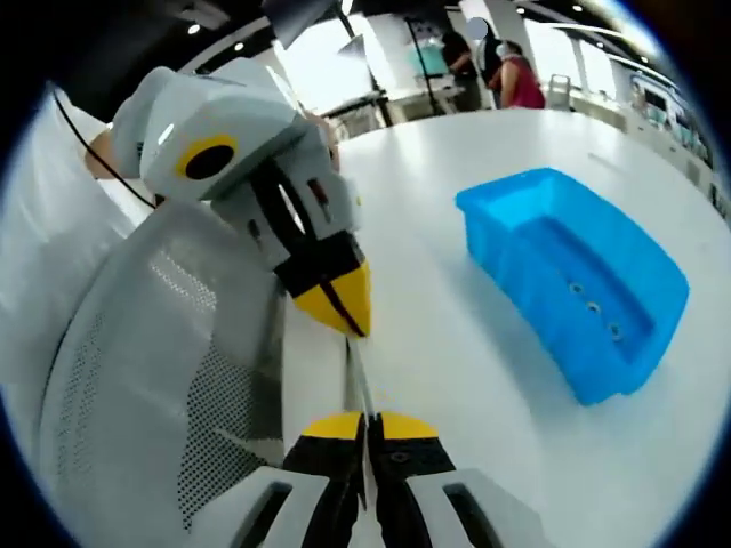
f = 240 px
what is distance of the container at (576, 268) to the camera -> around 14cm
depth check: the point at (273, 343) vs the tweezers at (355, 372), which is farther -> the point at (273, 343)
distance camera the point at (237, 183) -> around 11cm
Farther one, the point at (459, 246) or the point at (476, 388)? -> the point at (459, 246)
What's the depth of the point at (401, 293) in this frame? -> around 19cm
please estimate depth for the point at (215, 300) -> around 19cm
what is distance of the point at (391, 210) to the camera -> around 27cm
